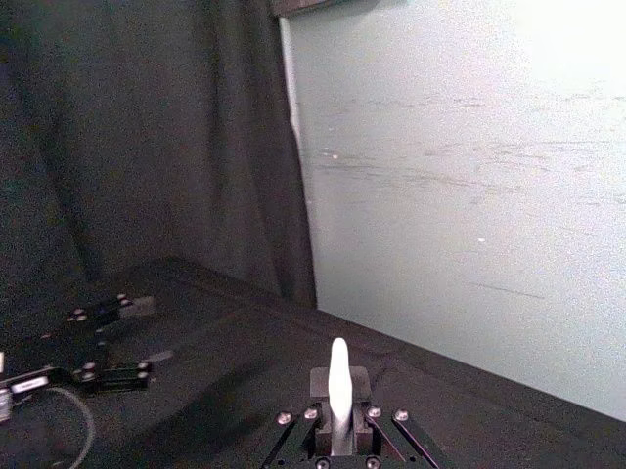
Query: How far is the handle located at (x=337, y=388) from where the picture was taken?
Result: The handle located at (x=337, y=388) sits about 13.8 cm away.
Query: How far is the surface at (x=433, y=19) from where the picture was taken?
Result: The surface at (x=433, y=19) sits about 63.5 cm away.
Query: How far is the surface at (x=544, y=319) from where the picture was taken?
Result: The surface at (x=544, y=319) sits about 68.6 cm away.
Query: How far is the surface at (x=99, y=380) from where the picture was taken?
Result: The surface at (x=99, y=380) sits about 33.4 cm away.
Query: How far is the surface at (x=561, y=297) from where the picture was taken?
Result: The surface at (x=561, y=297) sits about 65.5 cm away.
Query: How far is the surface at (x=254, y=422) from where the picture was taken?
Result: The surface at (x=254, y=422) sits about 40.9 cm away.
